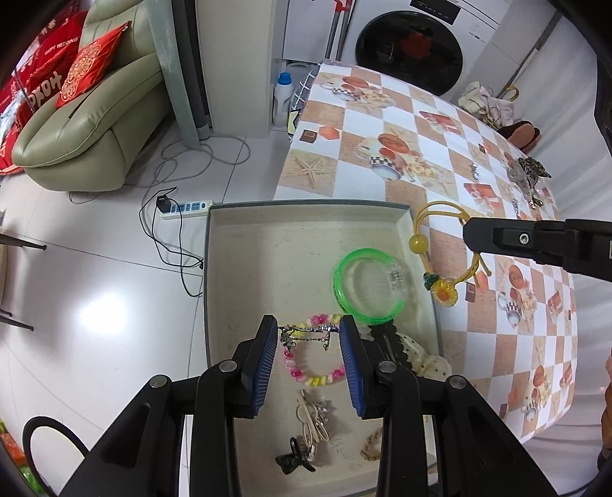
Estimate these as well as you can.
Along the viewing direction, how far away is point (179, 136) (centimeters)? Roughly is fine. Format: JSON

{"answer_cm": 93}

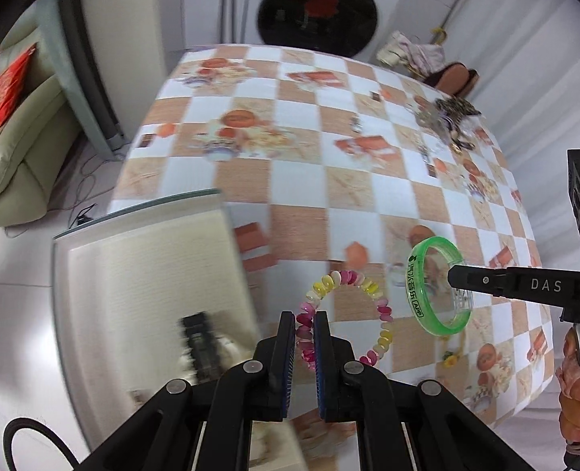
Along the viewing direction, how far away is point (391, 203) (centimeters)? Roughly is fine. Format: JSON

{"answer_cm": 31}

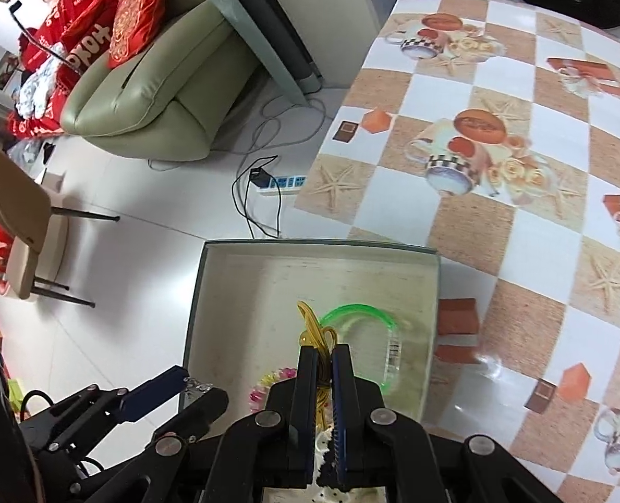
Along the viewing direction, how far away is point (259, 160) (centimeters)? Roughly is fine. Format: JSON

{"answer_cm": 110}

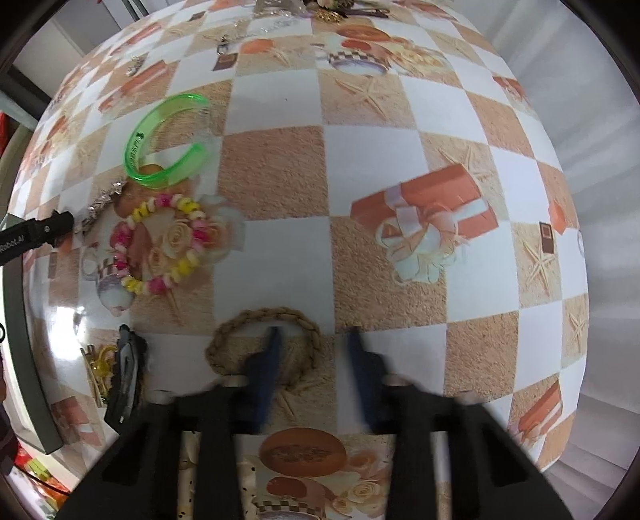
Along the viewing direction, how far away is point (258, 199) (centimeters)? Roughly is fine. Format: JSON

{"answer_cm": 13}

